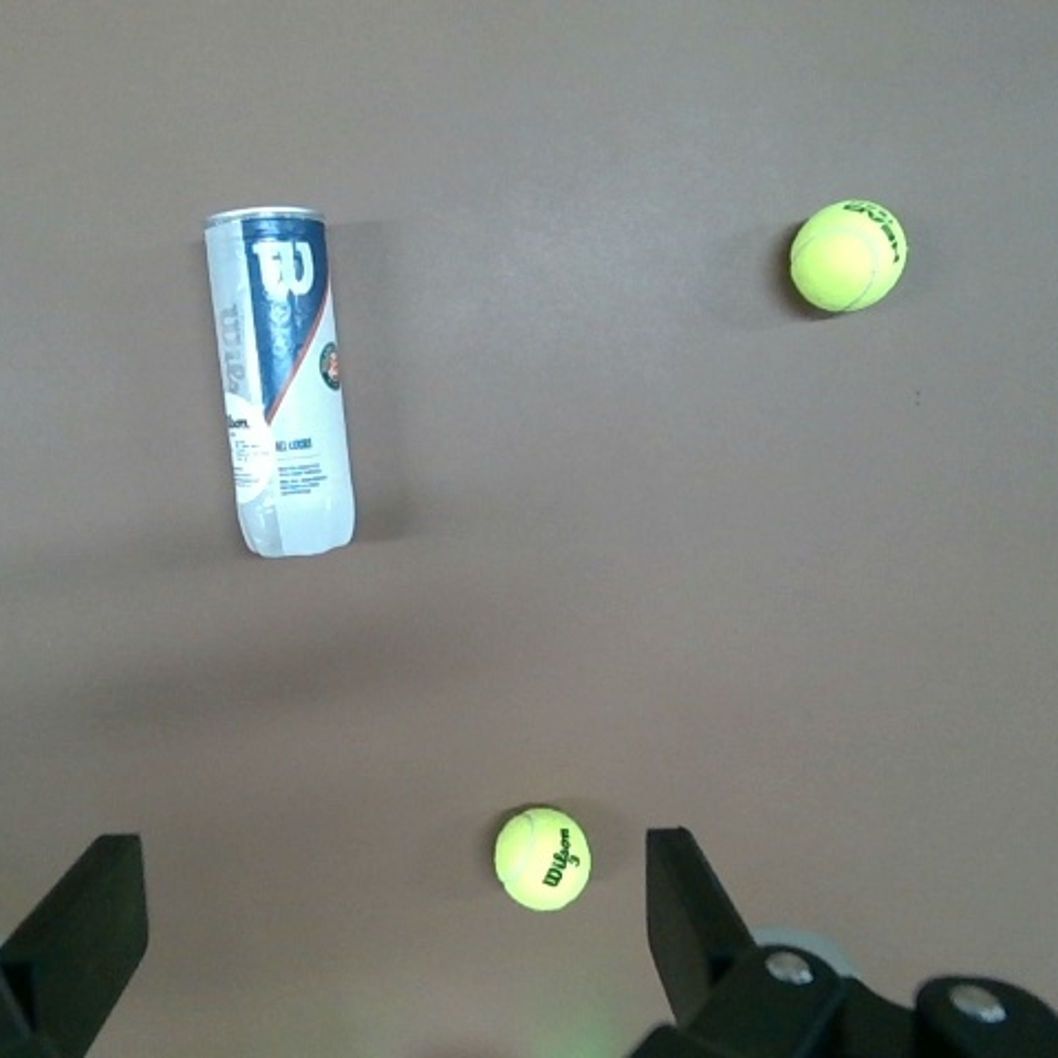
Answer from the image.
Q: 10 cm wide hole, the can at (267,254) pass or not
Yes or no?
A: Yes
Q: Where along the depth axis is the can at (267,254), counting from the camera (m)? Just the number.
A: 0.488
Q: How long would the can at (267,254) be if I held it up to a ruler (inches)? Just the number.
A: 8.0
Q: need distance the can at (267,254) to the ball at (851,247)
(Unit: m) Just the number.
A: 0.343
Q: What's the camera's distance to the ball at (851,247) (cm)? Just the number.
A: 50.2
